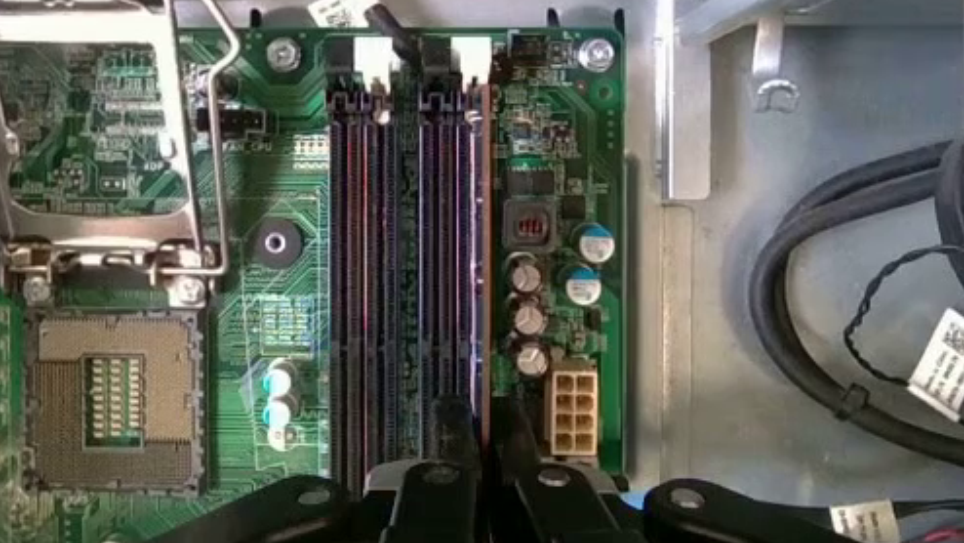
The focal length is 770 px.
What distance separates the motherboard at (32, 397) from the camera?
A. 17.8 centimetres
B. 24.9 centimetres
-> A. 17.8 centimetres
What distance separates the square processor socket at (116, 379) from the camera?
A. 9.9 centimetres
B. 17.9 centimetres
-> B. 17.9 centimetres
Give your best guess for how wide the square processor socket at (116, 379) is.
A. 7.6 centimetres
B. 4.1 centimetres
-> B. 4.1 centimetres
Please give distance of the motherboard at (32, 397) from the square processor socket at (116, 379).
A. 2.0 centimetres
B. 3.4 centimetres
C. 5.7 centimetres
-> A. 2.0 centimetres
